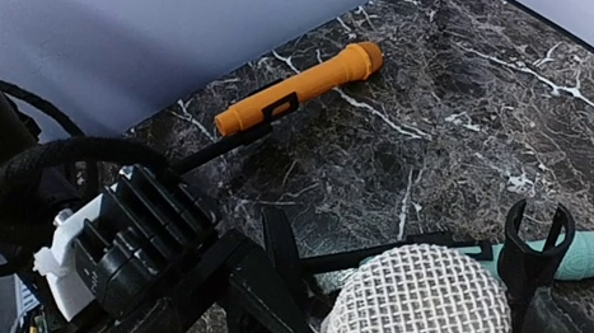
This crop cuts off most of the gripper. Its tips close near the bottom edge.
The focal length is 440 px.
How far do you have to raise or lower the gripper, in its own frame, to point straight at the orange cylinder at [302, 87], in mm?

down 115

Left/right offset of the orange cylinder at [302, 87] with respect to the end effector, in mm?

left 62

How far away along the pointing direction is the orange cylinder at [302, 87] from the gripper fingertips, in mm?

408

